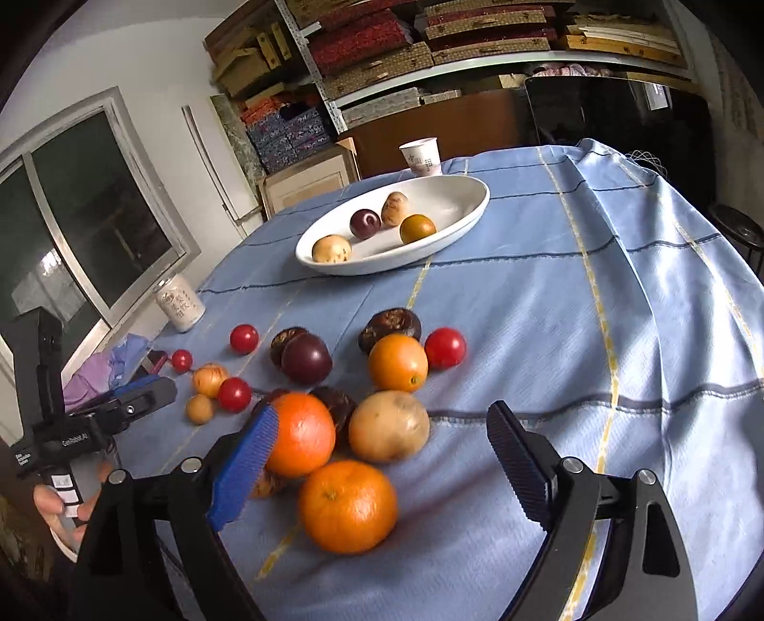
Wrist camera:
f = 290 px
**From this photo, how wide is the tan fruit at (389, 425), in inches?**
roughly 1.7 in

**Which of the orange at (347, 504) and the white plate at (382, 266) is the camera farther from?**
the white plate

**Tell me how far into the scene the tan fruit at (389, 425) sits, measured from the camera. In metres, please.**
roughly 0.142 m

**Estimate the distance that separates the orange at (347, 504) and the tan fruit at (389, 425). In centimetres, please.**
roughly 4.7 cm

